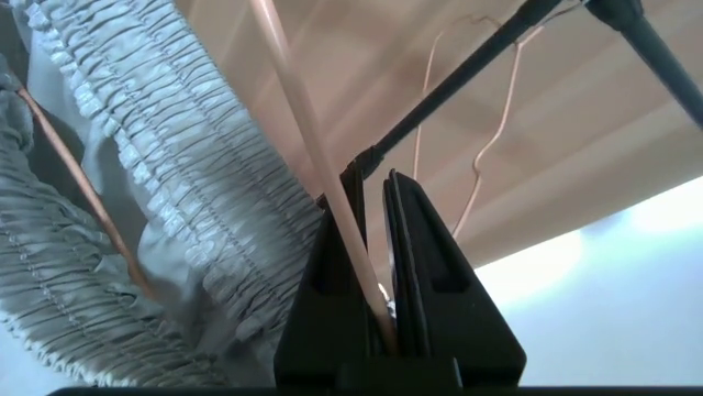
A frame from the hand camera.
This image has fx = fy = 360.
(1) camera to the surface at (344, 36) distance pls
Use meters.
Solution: ~0.677m.
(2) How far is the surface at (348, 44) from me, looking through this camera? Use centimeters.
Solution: ~68.7cm.
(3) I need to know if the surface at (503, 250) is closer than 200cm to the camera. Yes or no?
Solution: Yes.
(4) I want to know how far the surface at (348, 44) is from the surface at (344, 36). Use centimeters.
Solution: ~1.7cm.
